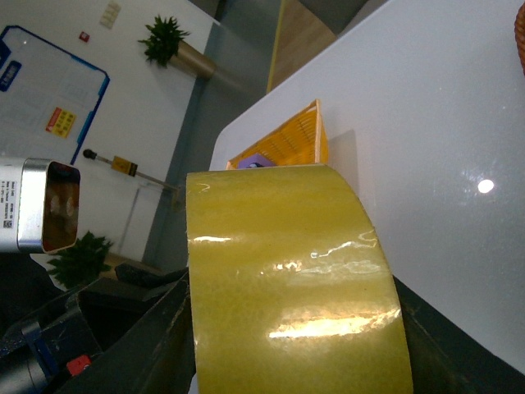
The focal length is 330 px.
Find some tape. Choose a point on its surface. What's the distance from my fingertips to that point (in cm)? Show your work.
Where the fingertips would meet: at (288, 274), depth ≈ 10.0 cm
Tape: at (287, 271), depth ≈ 7.7 cm
Forward = object depth − fingertip depth = 7.7 − 10.0 = -2.3 cm
Right of the fingertips ≈ -0.2 cm
Down from the fingertips ≈ -0.6 cm
Straight-line distance = √(forward² + right² + down²) = √((-2.3)² + (-0.2)² + (-0.6)²) = 2.4 cm
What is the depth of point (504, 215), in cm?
31.3
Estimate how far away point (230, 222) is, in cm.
8.3
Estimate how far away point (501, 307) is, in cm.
28.8
